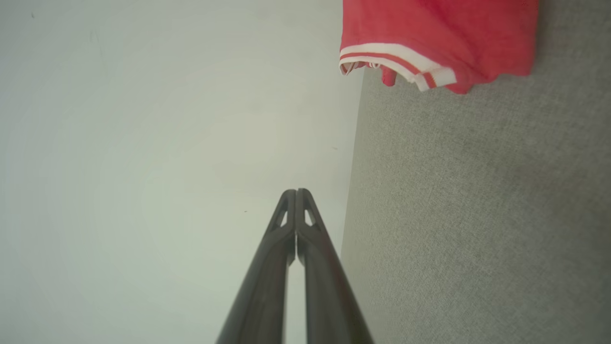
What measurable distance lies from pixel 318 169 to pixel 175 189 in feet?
1.201

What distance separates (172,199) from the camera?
1.978 ft

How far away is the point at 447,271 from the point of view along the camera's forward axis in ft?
0.652

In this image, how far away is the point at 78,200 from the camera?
553mm

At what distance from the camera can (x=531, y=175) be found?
12.8 centimetres

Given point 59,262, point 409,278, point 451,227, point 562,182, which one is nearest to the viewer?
point 562,182

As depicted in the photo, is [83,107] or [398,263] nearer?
[398,263]

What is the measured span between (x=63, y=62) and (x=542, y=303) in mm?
748

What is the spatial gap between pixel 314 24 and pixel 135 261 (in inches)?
30.01

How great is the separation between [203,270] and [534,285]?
0.745 metres

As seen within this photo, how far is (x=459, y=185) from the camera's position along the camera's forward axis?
182 millimetres

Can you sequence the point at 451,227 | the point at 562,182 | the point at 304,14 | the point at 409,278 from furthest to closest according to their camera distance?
the point at 304,14, the point at 409,278, the point at 451,227, the point at 562,182

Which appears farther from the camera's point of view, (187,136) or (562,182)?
(187,136)

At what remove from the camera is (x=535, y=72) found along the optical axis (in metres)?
0.124

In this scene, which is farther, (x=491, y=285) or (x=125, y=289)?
(x=125, y=289)

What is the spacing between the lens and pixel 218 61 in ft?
1.580

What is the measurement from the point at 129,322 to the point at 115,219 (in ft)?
1.204

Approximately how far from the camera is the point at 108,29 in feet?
1.403

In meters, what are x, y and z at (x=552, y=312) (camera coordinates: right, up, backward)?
(0.131, -0.065, -0.117)

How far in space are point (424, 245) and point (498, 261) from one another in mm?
82

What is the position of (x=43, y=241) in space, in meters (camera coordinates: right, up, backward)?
(-0.685, -0.134, -0.583)

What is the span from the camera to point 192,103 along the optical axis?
514 mm

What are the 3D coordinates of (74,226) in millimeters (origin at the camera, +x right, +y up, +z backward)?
(-587, -92, -576)
